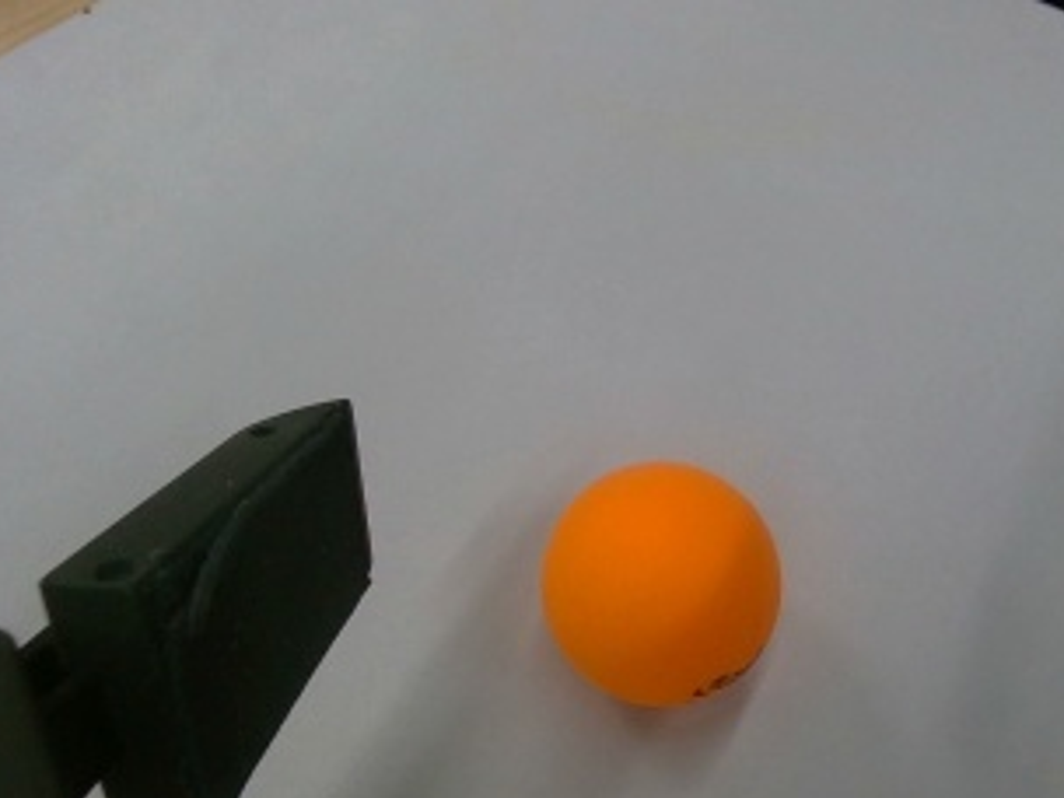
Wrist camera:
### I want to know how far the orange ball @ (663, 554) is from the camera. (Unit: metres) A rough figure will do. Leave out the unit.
0.11

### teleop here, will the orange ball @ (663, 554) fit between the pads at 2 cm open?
no

